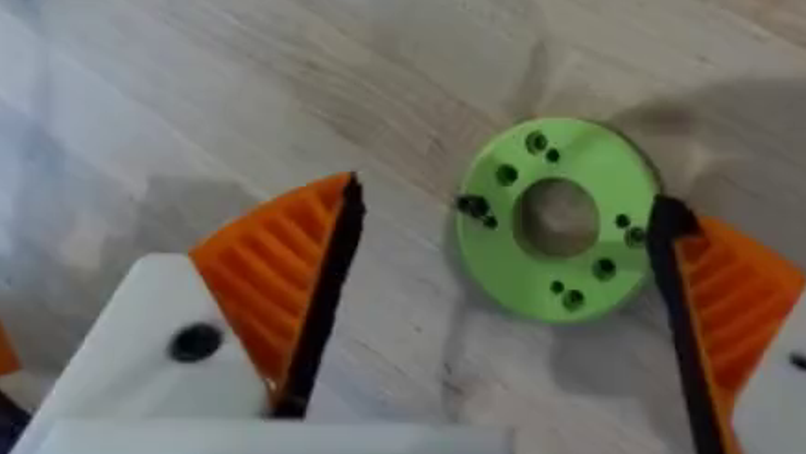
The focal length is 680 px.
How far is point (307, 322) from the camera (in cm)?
16.2
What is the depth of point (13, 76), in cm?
38.0
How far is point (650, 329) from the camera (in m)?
0.294
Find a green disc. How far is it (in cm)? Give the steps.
Location: (554, 288)
Opposite edges: (544, 319), (566, 119)
Apparent size = √((566 − 544)² + (319 − 119)²) = 201 px
True size ≈ 8.5 cm
Distance from the camera = focal length × true size ÷ apparent size = 680 × 8.5 ÷ 201 = 28.8 cm
